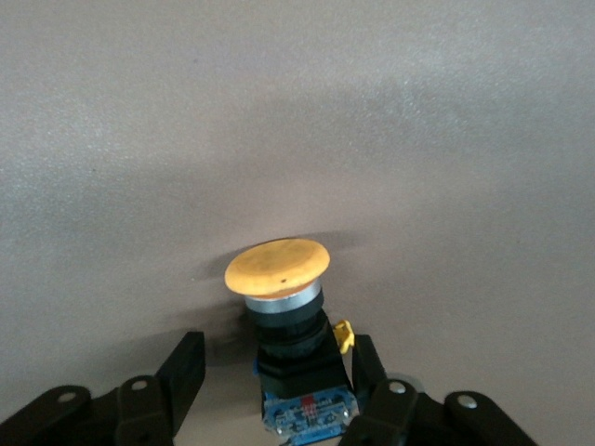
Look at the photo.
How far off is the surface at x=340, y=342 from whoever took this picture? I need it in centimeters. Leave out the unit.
15.1
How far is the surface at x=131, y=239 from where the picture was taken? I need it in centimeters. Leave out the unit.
14.0
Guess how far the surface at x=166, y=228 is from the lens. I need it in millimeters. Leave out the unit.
140
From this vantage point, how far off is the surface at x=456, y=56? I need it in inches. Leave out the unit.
5.5
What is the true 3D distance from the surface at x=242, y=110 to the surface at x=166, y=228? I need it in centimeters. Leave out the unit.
5.4
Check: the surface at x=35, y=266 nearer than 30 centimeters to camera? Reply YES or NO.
YES
